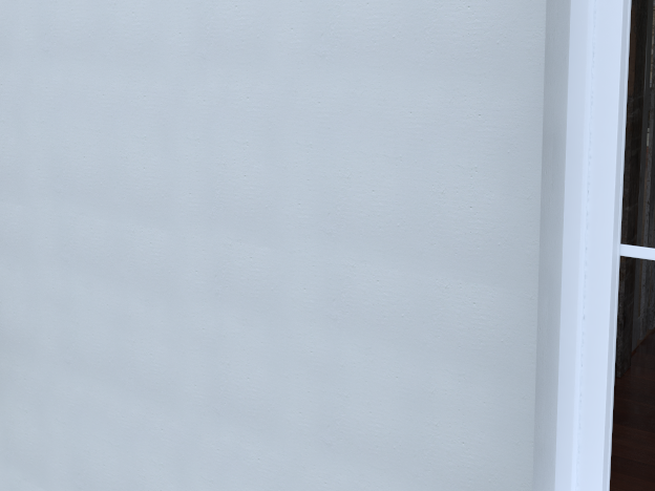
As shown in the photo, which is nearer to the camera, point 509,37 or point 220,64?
point 509,37

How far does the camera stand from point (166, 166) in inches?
103

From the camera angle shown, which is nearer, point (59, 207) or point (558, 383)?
point (558, 383)

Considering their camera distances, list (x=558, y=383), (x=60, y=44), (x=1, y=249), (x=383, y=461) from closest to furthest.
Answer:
(x=558, y=383)
(x=383, y=461)
(x=60, y=44)
(x=1, y=249)

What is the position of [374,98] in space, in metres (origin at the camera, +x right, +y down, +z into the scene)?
(0.11, -0.35, 2.19)

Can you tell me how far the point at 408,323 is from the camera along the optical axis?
2.28 m

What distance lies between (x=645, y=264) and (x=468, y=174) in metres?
3.34

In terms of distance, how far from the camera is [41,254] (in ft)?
9.87

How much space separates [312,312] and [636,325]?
125 inches

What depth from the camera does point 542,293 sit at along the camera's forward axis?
5.94 feet

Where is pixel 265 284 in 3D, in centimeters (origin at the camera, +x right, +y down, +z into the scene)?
(-17, 10, 251)

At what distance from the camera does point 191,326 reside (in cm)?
270

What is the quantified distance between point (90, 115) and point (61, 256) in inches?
19.6

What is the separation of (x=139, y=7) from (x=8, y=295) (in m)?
1.19

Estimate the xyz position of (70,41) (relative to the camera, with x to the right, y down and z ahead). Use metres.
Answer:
(-0.77, -0.61, 2.71)

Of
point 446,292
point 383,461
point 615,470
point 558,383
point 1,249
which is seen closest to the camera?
point 558,383

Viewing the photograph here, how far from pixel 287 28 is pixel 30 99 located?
3.38ft

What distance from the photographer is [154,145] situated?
8.59 ft

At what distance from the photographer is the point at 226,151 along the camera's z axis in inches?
97.5

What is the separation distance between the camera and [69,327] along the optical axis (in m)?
3.01

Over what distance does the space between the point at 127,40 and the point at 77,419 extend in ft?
4.23

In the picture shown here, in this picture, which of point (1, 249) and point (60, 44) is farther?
point (1, 249)

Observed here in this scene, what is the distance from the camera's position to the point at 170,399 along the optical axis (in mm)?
2813
